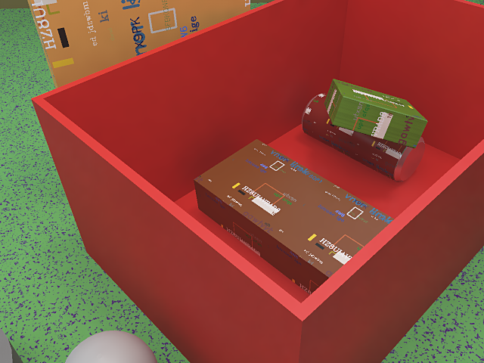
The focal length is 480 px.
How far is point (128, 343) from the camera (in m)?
0.322
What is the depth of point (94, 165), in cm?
31.6
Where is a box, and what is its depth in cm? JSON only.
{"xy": [287, 213], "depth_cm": 42.5}
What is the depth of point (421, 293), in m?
0.355
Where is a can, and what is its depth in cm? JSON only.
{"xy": [361, 145], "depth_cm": 51.4}
